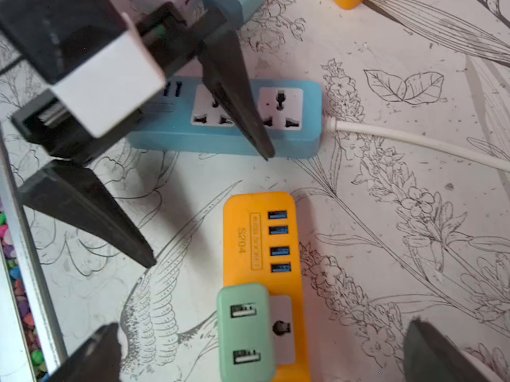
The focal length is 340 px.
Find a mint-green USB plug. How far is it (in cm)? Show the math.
Location: (246, 344)
Edges: (218, 338), (272, 332)
Apparent span = √((272 − 218)² + (338 − 332)²) = 54 px
Physical span ≈ 2.5 cm
Distance = focal length × physical span / apparent span = 340 × 2.5 / 54 = 15.7 cm
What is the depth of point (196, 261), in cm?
25.1
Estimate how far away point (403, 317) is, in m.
0.228
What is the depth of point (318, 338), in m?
0.227
